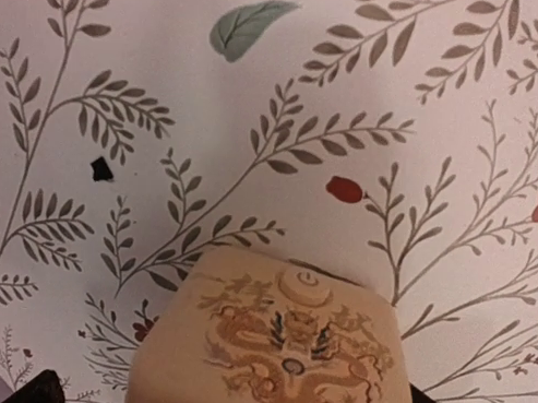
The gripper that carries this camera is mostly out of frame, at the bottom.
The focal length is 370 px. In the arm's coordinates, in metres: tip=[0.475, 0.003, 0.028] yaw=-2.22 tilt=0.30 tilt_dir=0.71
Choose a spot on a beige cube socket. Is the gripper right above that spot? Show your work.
Beige cube socket: at (267, 369)
Going straight down, the gripper lands at: (242, 335)
Gap right in the image ≈ 0.014 m
Gap up in the image ≈ 0.031 m, after correcting for the viewing angle (in raw pixels, the point is below the landing spot)
Image right, in the arm's axes = (cos(yaw), sin(yaw)) = (cos(-2.22), sin(-2.22)) = (-0.605, -0.797)
Image up, in the arm's axes = (-sin(yaw), cos(yaw)) = (0.797, -0.605)
Move = gap right × image right + gap up × image up = 0.014 × (-0.605, -0.797) + 0.031 × (0.797, -0.605) = (0.016, -0.030) m
Target = tip + move = (0.475, 0.003) + (0.016, -0.030) = (0.491, -0.027) m
Distance to move = √(0.016² + (-0.030)²) = 0.034 m
Lined up (within 0.02 m)? 0.034 ≥ 0.02, so no
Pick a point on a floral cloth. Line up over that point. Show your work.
Floral cloth: at (95, 115)
Going straight down, the gripper lands at: (242, 335)
Gap right in the image ≈ -0.047 m
Gap up in the image ≈ 0.069 m
Image right, in the arm's axes = (cos(yaw), sin(yaw)) = (cos(-2.22), sin(-2.22)) = (-0.605, -0.797)
Image up, in the arm's axes = (-sin(yaw), cos(yaw)) = (0.797, -0.605)
Move = gap right × image right + gap up × image up = -0.047 × (-0.605, -0.797) + 0.069 × (0.797, -0.605) = (0.083, -0.004) m
Target = tip + move = (0.475, 0.003) + (0.083, -0.004) = (0.558, -0.001) m
Distance to move = √(0.083² + (-0.004)²) = 0.083 m
Already lined up (within 0.02 m)? 0.083 ≥ 0.02, so no
